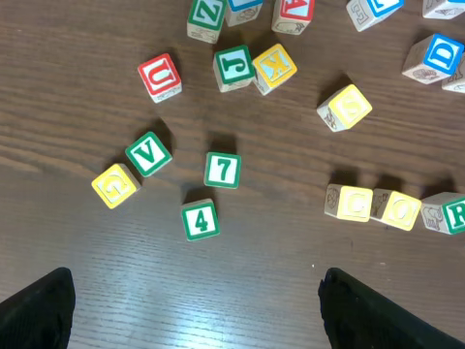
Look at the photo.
(1) The blue-edged cube near column 435, row 54 would vanish from the frame earliest under a pan in which direction, left or right?
Solution: left
(2) To push the blue-edged cube near column 435, row 54 toward the yellow cube near column 116, row 184, which side of the blue-edged cube near column 435, row 54 does my hand go on, right or left, from the camera's view?
Solution: right
(3) If the camera image were accidentally flipped horizontally twice, which side of the gripper would the yellow cube near column 116, row 184 be on, right or left?
Solution: left
